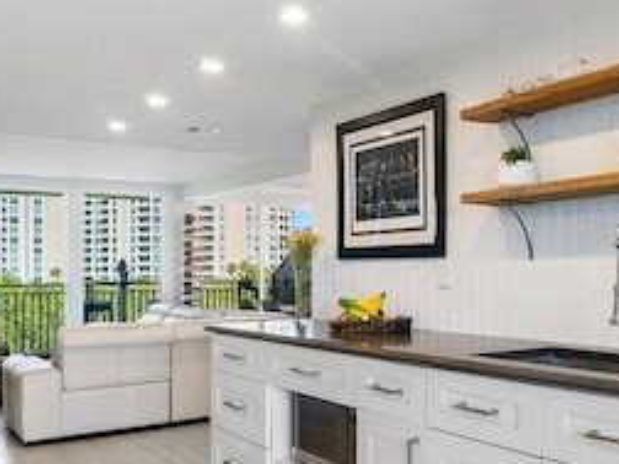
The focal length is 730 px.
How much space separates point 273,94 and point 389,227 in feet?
4.09

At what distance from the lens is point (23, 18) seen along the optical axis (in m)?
3.30

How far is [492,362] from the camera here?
2157 mm

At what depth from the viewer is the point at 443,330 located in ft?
11.4

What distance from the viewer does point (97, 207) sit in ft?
32.9

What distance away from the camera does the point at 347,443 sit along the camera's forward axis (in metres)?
2.85

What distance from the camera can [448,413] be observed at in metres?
2.29

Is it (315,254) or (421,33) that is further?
(315,254)

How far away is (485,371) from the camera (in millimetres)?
2128

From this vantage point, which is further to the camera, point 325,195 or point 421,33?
point 325,195

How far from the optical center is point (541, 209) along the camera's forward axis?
2.97 meters

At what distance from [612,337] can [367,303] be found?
1357mm

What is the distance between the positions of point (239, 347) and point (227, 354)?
15 cm

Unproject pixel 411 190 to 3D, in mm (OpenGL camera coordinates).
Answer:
(528, 204, -3720)

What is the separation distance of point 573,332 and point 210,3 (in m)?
1.96

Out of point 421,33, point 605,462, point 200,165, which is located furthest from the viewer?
point 200,165

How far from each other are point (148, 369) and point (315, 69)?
106 inches

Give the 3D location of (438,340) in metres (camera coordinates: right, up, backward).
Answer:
(0.54, -0.45, -2.97)

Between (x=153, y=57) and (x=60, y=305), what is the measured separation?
660 cm

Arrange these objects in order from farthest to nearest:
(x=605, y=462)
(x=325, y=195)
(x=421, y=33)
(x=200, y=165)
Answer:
1. (x=200, y=165)
2. (x=325, y=195)
3. (x=421, y=33)
4. (x=605, y=462)

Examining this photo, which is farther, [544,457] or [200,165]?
[200,165]

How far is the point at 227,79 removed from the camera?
430cm

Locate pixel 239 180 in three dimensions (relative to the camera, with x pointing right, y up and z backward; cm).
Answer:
(-80, 58, -881)
